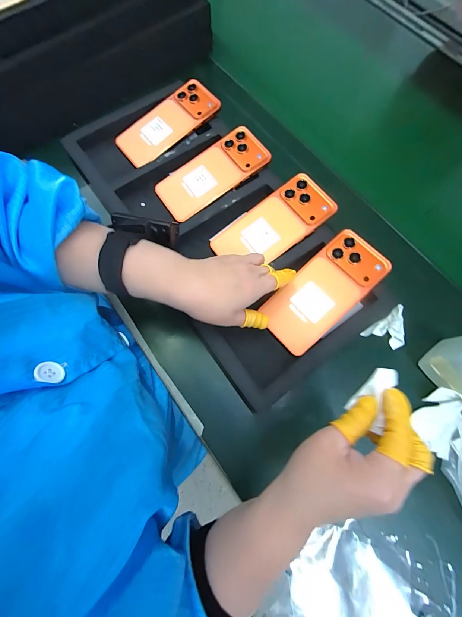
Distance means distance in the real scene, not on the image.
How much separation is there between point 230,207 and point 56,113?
0.33m

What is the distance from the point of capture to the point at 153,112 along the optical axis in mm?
414

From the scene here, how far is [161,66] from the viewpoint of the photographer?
0.46m

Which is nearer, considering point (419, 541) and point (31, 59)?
point (419, 541)

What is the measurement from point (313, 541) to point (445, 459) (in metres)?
0.17

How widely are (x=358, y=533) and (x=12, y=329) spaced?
1.214ft

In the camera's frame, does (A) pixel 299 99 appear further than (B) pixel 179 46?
Yes

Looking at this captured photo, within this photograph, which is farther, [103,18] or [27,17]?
[103,18]

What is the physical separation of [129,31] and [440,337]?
63.4 centimetres

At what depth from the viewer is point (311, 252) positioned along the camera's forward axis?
0.34 metres

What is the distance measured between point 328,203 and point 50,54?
449 mm

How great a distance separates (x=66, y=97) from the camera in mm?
412

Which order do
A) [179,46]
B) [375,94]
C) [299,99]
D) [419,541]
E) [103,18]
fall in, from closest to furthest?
1. [419,541]
2. [103,18]
3. [179,46]
4. [375,94]
5. [299,99]

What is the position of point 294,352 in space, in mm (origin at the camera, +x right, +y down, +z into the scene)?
(75, 52, 310)

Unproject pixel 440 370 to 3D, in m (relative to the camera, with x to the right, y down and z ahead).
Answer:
(0.236, 0.070, 0.295)

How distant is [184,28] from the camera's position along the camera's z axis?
17.46 inches

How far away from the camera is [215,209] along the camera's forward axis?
0.36 m

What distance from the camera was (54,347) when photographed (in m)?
0.21

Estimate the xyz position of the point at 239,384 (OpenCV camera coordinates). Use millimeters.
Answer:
(9, 86, 299)

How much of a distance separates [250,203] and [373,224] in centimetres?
19.8

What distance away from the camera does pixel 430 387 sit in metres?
0.31

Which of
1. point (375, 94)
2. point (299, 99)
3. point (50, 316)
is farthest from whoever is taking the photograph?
point (299, 99)

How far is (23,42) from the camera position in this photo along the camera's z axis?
1.175 ft
